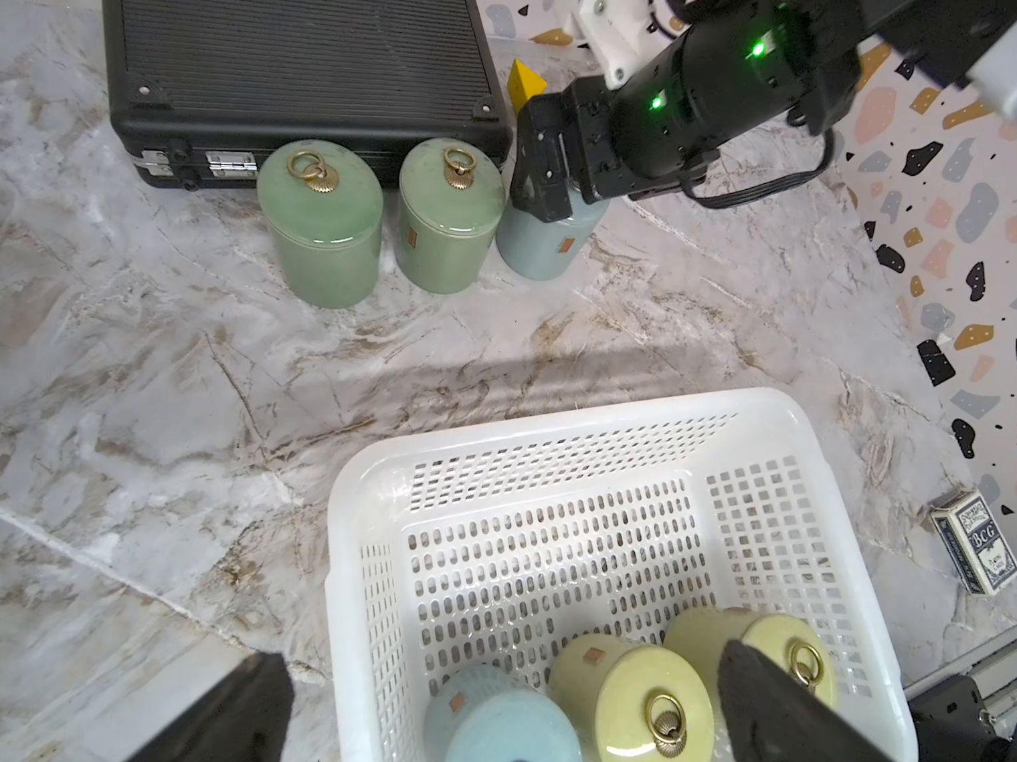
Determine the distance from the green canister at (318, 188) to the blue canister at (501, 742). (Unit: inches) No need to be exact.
13 inches
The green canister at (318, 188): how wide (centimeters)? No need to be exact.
8 centimeters
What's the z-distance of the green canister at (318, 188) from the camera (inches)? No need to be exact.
11 inches
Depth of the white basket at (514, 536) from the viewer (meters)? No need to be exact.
0.36 meters
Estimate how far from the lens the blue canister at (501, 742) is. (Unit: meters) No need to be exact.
0.24 meters
